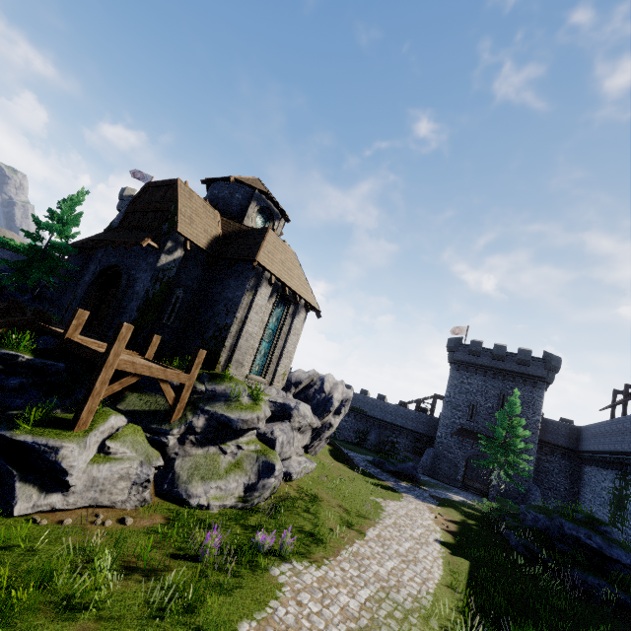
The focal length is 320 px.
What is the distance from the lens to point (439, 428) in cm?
3856

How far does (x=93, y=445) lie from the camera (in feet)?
29.7

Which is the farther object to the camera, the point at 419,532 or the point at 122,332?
the point at 419,532

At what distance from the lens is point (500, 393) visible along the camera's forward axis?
3681 centimetres

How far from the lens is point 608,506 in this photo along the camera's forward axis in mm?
24406

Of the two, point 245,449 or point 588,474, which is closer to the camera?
point 245,449

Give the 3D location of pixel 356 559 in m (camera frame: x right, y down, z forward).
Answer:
(1.41, 8.39, 10.85)

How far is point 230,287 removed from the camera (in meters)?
16.3

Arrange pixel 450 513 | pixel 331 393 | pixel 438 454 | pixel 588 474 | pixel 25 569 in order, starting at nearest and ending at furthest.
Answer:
pixel 25 569, pixel 331 393, pixel 450 513, pixel 588 474, pixel 438 454

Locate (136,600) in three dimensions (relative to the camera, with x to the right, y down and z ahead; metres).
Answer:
(-3.49, 5.57, 6.16)

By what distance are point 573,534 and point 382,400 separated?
28951 mm

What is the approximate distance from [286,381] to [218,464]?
8.60 m

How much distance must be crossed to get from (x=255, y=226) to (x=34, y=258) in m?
16.3

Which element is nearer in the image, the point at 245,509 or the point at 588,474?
the point at 245,509

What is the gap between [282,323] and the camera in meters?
18.7

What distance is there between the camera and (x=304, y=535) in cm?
1115

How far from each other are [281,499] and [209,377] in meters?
5.85

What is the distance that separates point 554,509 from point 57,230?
38663mm

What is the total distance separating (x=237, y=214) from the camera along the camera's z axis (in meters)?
20.0

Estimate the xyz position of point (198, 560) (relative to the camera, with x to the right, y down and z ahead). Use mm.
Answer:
(-2948, 6182, 7961)

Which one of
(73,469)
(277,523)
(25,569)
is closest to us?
(25,569)

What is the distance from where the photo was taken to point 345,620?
7.67 meters

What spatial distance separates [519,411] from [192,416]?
29512 mm
